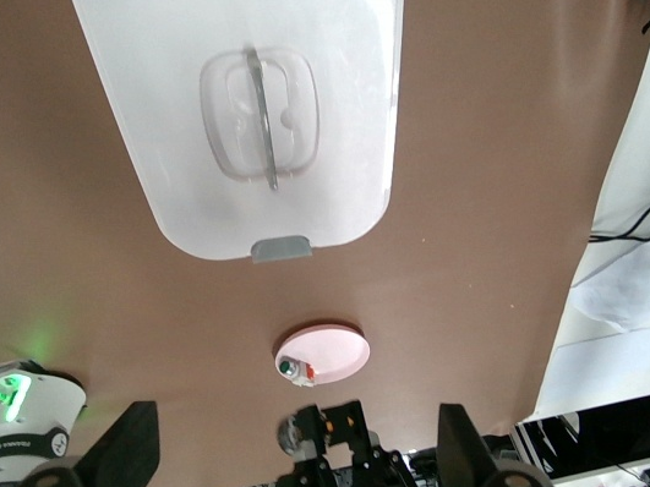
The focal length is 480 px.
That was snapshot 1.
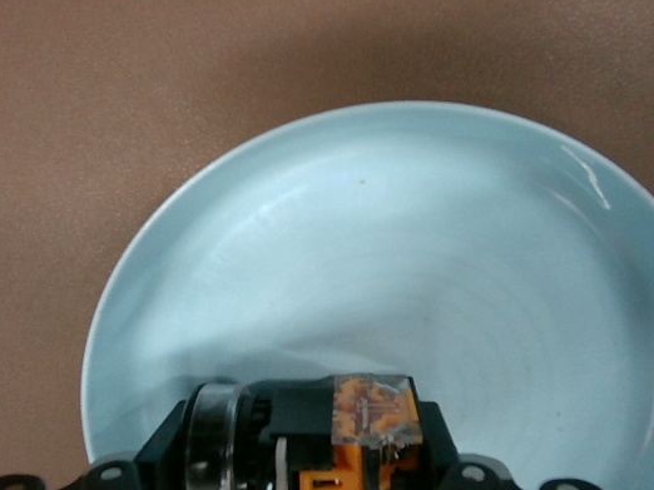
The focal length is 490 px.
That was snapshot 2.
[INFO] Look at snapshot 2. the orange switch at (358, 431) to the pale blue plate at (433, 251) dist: 5.4 centimeters
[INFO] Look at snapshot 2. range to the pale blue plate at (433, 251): 14.0 centimeters
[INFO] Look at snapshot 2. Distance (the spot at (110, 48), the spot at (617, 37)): 14.0 centimeters
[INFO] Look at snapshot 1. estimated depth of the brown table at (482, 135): 64.0 centimeters
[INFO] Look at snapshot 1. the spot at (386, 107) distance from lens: 42.2 centimeters
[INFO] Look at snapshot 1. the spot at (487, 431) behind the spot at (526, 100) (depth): 74.9 centimeters
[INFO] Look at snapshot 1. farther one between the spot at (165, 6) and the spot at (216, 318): the spot at (216, 318)
